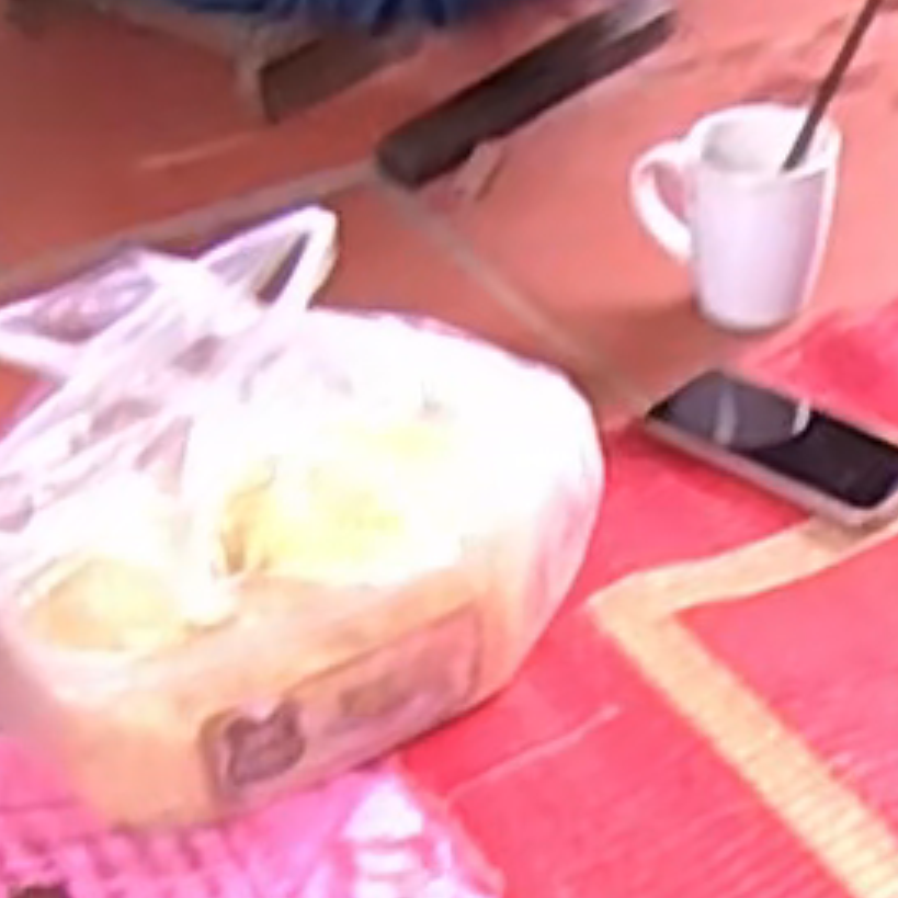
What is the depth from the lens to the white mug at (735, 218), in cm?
116.0
